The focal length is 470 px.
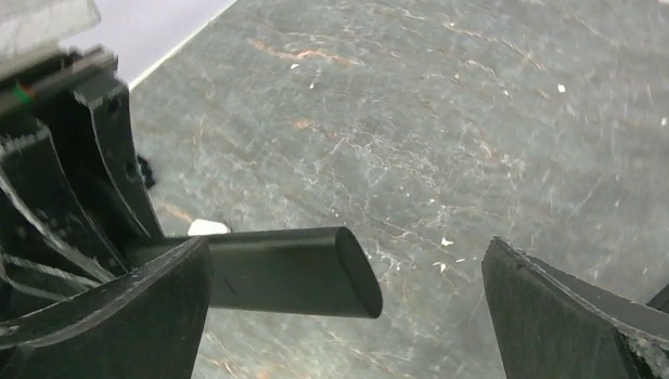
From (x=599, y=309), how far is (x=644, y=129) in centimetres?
42.7

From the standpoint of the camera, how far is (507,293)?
12.2 cm

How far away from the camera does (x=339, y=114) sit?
0.555 metres

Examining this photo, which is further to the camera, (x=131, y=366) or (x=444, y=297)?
(x=444, y=297)

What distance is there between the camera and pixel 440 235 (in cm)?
44.9

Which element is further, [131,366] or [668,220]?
[668,220]

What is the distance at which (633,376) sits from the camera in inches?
2.67

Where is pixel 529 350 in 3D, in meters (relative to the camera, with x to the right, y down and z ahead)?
(0.046, 0.038, 0.108)

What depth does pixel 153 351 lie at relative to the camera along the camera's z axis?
0.346ft

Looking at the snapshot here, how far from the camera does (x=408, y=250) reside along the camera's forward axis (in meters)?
0.453

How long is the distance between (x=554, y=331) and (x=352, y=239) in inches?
2.96

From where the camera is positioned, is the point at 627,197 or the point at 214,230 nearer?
the point at 627,197

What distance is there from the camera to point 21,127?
0.169 metres

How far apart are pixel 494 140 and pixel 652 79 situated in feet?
0.530

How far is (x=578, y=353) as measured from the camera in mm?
85

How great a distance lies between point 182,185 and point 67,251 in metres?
0.404

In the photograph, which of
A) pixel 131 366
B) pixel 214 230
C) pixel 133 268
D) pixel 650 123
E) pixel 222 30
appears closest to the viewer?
pixel 131 366

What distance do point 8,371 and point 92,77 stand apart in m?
0.160

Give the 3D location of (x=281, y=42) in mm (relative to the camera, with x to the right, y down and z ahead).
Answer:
(-72, -201, 643)

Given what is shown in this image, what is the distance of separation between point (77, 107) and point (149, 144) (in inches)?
18.68

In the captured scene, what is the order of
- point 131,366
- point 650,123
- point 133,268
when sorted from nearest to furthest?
1. point 131,366
2. point 133,268
3. point 650,123

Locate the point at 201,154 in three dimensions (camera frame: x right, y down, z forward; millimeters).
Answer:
(-168, -45, 600)

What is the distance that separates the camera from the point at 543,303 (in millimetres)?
100
